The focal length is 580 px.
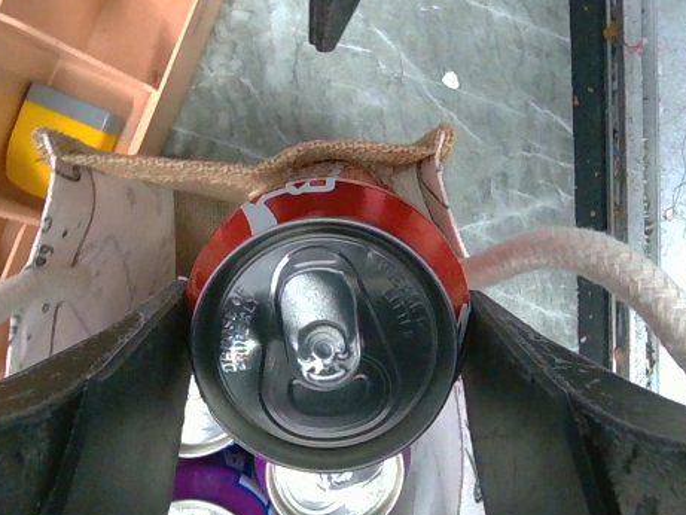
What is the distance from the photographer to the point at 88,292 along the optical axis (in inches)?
8.13

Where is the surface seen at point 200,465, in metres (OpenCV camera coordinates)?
(-0.027, 0.039, 0.110)

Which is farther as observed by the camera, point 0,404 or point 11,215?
point 11,215

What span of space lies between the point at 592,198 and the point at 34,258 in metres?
0.312

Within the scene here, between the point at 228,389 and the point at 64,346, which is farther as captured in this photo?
the point at 64,346

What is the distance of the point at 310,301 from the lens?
113mm

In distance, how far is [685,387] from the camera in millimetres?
359

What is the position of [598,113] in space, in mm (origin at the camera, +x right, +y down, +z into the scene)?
(159, -89, 357)

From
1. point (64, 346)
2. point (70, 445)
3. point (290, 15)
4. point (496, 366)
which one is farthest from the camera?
point (290, 15)

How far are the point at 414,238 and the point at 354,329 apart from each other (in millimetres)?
22

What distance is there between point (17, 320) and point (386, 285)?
117 millimetres

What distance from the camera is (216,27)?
1.067 ft

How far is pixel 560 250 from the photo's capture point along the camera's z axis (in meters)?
0.135

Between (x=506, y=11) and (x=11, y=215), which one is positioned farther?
(x=506, y=11)

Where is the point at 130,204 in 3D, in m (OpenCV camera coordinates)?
(-0.086, -0.021, 0.233)

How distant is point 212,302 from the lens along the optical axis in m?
0.116

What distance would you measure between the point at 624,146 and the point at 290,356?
30.4cm

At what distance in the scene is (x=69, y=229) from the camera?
0.187 meters

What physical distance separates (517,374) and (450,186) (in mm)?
253

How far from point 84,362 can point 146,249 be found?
178 millimetres

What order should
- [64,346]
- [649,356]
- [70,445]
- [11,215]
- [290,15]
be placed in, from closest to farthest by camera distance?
1. [70,445]
2. [64,346]
3. [11,215]
4. [290,15]
5. [649,356]

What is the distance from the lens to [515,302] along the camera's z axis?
347mm

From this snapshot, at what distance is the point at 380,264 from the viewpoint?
11.5cm
